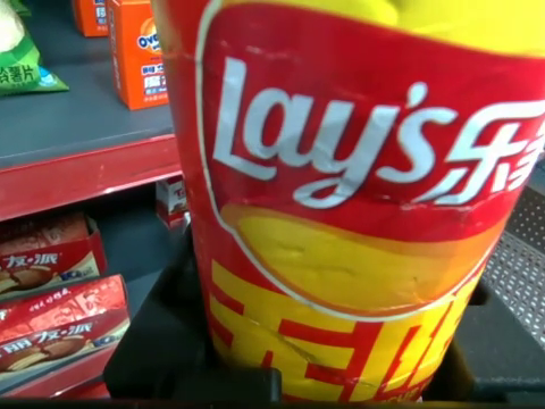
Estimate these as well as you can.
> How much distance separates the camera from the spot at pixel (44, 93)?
0.356 m
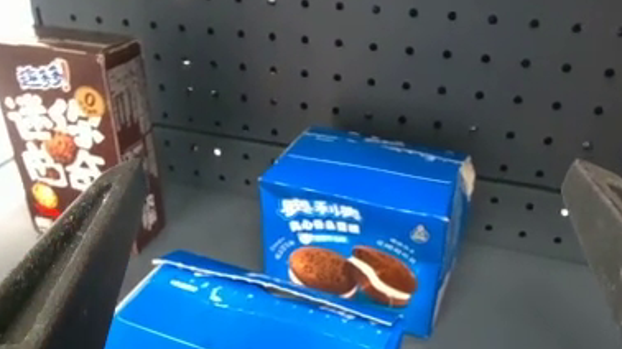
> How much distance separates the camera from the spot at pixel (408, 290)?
0.306 m
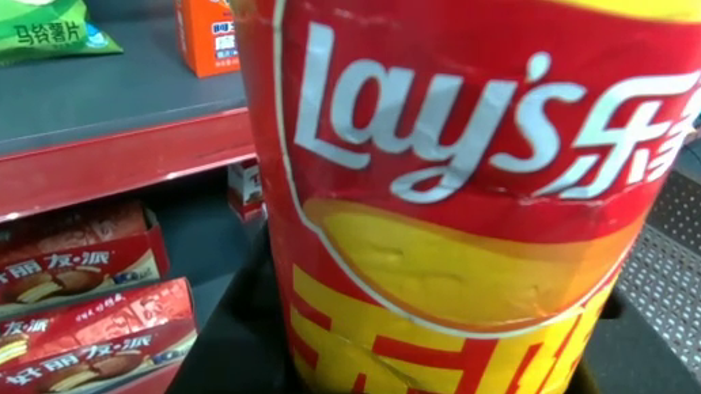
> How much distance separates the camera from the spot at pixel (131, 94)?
0.336 m
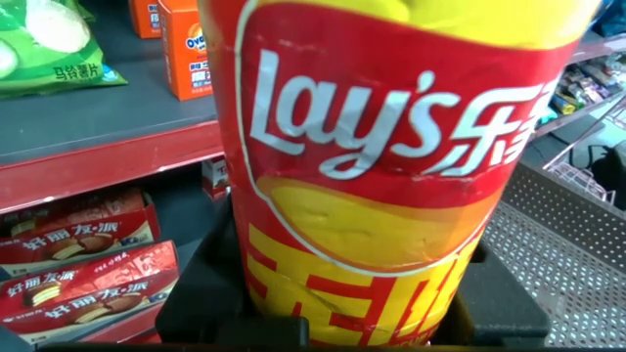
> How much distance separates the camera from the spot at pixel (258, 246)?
0.067 m
